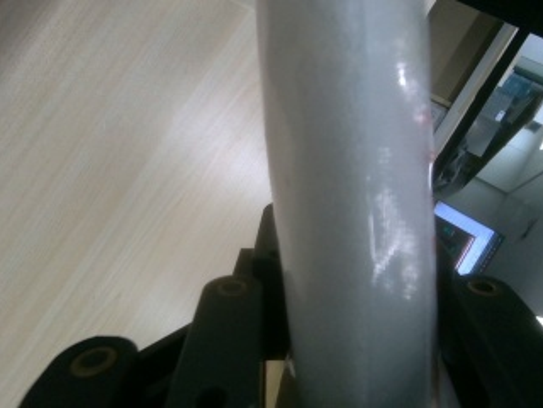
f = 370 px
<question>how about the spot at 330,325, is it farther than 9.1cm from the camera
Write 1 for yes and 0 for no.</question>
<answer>0</answer>
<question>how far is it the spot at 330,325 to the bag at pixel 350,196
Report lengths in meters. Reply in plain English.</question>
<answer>The direct distance between the spot at 330,325 and the bag at pixel 350,196 works out to 0.023m.</answer>
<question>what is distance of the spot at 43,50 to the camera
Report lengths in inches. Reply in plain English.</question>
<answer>The depth of the spot at 43,50 is 6.6in.</answer>
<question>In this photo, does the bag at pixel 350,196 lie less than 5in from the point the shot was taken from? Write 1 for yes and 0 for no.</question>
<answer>1</answer>
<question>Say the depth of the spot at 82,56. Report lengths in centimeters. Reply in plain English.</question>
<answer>Relative to the camera, the spot at 82,56 sits at a depth of 18.4cm.</answer>
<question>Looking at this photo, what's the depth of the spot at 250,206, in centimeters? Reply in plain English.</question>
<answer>The distance between the lens and the spot at 250,206 is 47.8cm.</answer>
